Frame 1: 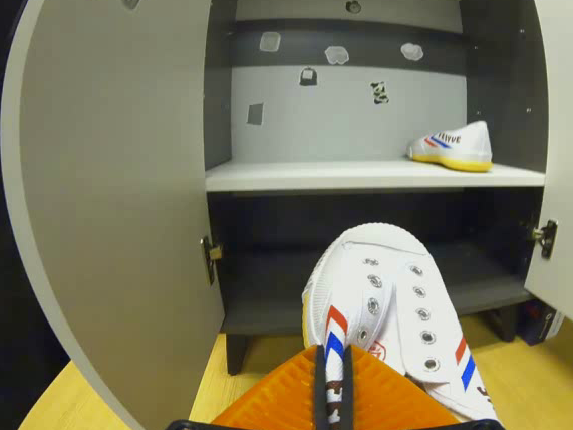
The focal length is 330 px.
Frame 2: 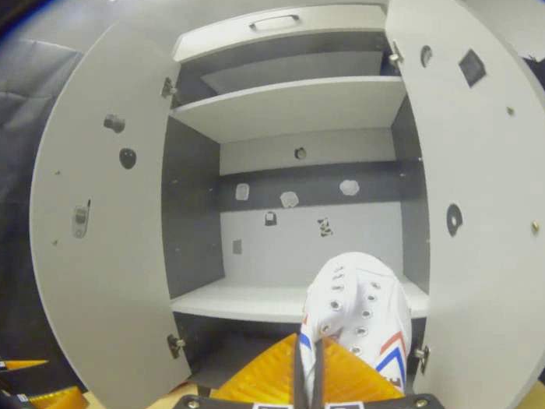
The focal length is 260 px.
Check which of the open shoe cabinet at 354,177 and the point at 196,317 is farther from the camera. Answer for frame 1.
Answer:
The open shoe cabinet at 354,177
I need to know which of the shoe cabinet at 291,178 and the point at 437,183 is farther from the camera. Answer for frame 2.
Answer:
The shoe cabinet at 291,178
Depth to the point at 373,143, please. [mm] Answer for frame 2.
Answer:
657 mm
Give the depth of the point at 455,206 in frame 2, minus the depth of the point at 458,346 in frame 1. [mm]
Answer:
97 mm
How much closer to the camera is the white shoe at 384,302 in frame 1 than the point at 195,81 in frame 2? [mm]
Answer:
438 mm
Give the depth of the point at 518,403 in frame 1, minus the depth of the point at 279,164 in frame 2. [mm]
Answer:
-433 mm
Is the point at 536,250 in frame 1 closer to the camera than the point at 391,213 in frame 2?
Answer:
Yes
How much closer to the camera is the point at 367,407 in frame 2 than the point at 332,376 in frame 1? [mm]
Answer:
59 mm
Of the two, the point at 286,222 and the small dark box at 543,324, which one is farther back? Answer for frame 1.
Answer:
The point at 286,222
